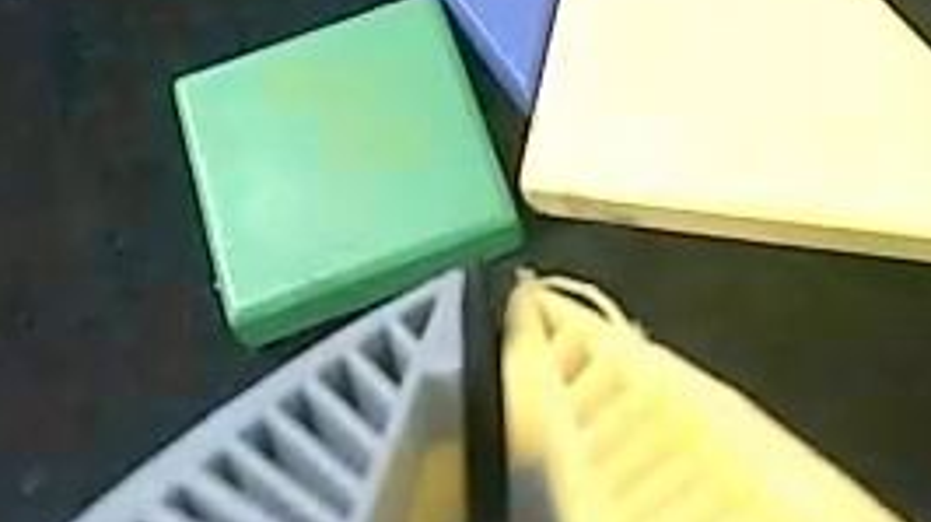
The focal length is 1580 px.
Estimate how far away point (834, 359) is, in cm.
17.0
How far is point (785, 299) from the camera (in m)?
0.174
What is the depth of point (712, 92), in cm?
17.9
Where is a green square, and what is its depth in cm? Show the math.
Position in the image: (348, 208)
Edges: (204, 219), (483, 118)
Size in the image = sqrt((483 - 204)^2 + (219 - 118)^2) = 297 px
Physical size ≈ 3.4 cm
Distance = focal length * physical size / size in the image = 1580 * 3.4 / 297 = 18.1 cm
